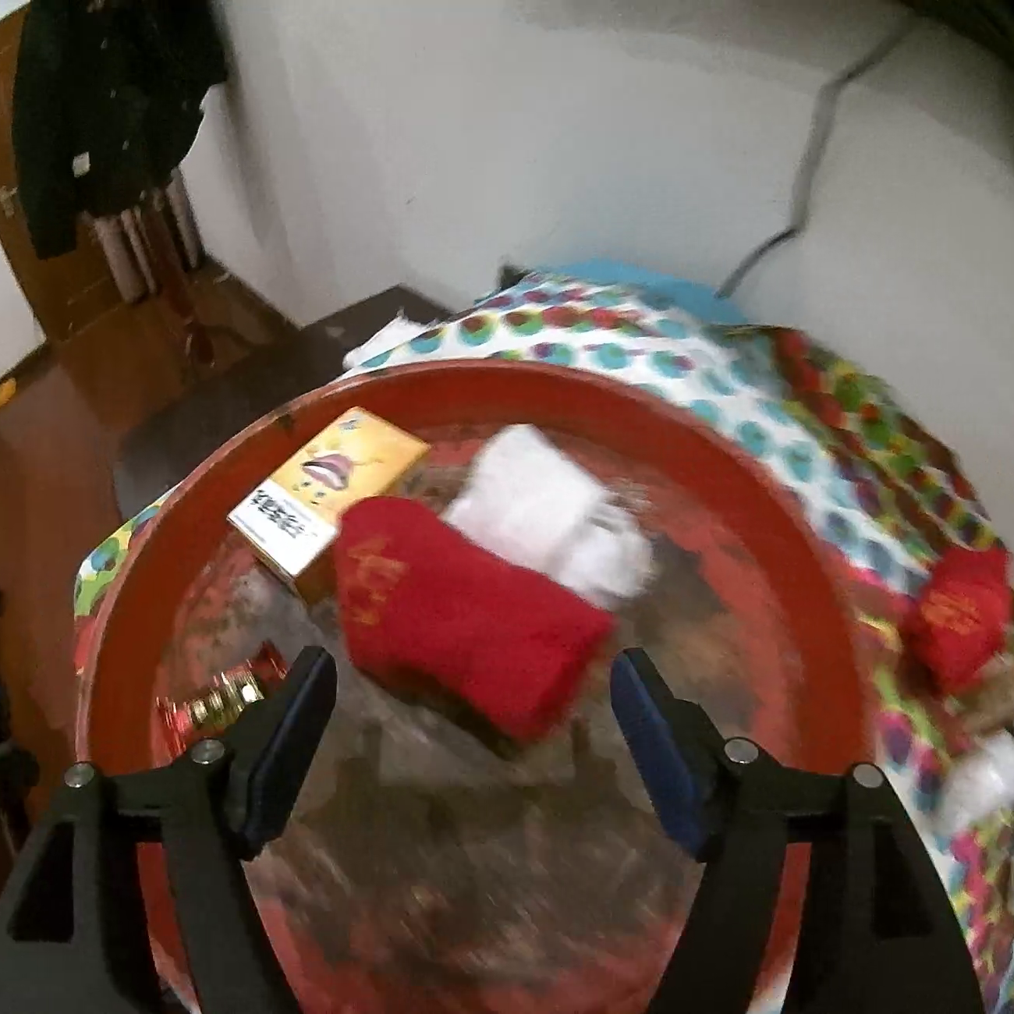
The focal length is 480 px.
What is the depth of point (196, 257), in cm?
187.9
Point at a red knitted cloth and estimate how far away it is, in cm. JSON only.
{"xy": [436, 607], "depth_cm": 14.4}
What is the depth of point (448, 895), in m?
0.137
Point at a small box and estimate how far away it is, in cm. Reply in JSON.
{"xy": [288, 519], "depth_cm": 19.4}
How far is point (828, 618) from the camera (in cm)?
16.1
